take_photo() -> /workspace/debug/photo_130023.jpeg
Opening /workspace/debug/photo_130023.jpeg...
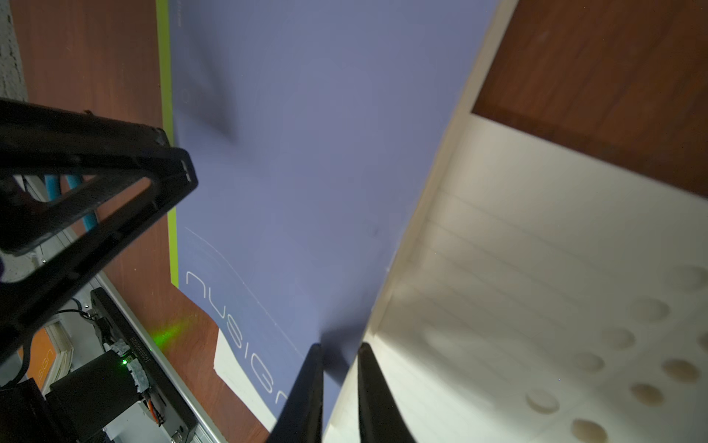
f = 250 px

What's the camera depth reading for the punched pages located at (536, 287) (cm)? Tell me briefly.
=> Maybe 7.3cm.
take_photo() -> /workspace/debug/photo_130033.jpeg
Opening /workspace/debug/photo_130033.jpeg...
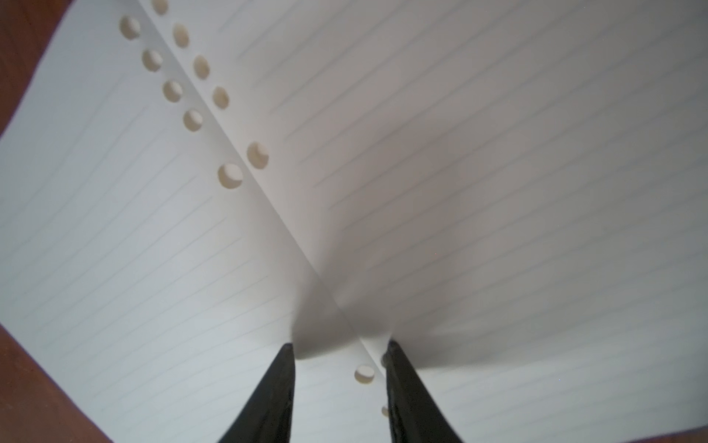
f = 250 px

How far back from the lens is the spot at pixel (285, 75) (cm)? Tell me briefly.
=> Looks like 7.2cm.
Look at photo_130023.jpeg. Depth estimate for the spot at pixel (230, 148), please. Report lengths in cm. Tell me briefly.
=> Maybe 10.8cm.
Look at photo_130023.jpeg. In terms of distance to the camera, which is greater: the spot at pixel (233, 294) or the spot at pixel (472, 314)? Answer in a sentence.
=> The spot at pixel (233, 294) lies farther out.
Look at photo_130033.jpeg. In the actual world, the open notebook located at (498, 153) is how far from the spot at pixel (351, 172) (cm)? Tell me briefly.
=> Estimated: 4.3cm.
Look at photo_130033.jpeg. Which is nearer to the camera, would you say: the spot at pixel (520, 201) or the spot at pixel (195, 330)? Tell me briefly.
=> The spot at pixel (520, 201), by the look of it.
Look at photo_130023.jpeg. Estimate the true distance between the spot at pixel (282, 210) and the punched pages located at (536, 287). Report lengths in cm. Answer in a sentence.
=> I get 9.0cm.
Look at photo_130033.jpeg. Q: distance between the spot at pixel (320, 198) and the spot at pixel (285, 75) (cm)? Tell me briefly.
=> Best guess: 3.5cm.
